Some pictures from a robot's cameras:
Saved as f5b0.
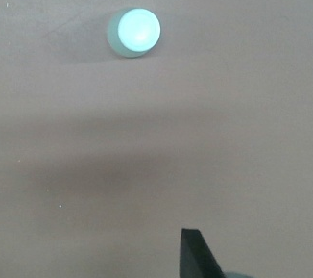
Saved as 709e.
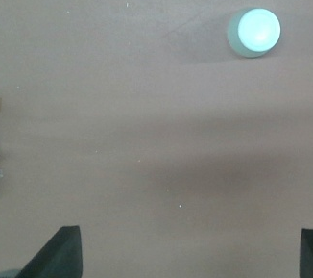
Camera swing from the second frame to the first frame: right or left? right
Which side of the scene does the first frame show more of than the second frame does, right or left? right
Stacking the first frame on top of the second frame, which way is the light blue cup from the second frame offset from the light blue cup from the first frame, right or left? right
